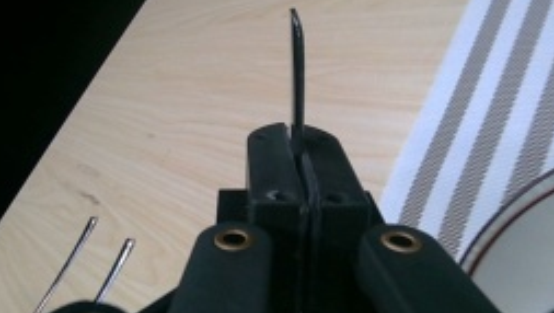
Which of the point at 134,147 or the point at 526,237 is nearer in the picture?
the point at 526,237

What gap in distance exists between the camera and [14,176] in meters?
1.12

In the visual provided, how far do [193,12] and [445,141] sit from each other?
1.220 ft

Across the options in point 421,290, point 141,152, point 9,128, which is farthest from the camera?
point 9,128

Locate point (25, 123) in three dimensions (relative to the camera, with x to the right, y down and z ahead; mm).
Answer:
(-615, -80, 1112)

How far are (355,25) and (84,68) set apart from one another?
1003 mm

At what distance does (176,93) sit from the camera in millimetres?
473

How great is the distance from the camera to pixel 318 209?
80mm

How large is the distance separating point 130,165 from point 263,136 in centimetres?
36.5

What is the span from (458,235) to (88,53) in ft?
3.77

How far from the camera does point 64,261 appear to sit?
17.25 inches

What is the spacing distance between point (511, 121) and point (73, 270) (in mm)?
369

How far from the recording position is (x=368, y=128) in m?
0.30

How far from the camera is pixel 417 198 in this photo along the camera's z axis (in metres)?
0.26

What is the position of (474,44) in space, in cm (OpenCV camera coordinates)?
(11.5, -6.6, 28.6)

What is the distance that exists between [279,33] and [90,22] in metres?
0.93

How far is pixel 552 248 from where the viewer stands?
14.8cm

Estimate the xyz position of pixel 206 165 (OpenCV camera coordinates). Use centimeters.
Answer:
(-5.7, 0.7, 38.0)

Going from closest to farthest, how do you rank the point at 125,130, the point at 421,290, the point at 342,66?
1. the point at 421,290
2. the point at 342,66
3. the point at 125,130

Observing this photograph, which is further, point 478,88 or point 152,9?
point 152,9

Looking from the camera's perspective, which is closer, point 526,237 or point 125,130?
point 526,237

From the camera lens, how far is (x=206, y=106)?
0.42 meters

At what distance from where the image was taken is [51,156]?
0.59 m
